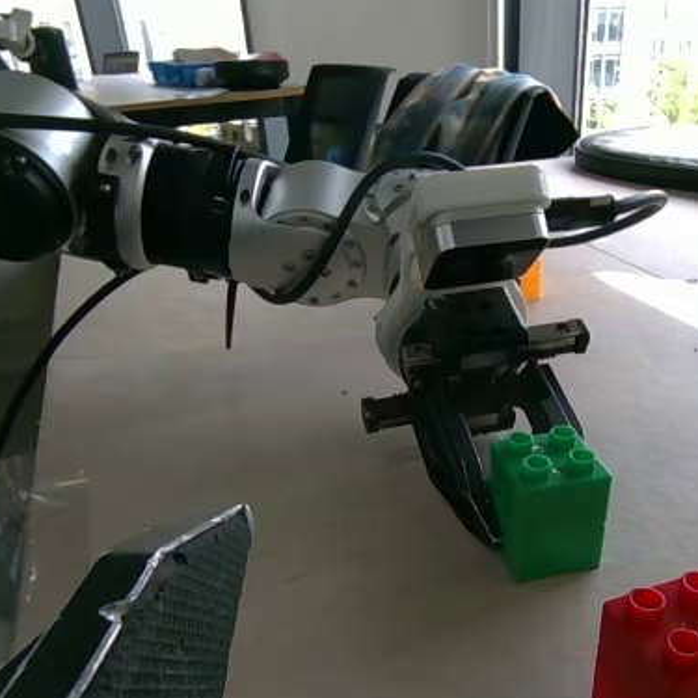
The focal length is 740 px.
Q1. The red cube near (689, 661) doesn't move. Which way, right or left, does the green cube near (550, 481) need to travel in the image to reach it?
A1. right

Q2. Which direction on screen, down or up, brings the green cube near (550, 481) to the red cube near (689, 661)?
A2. down

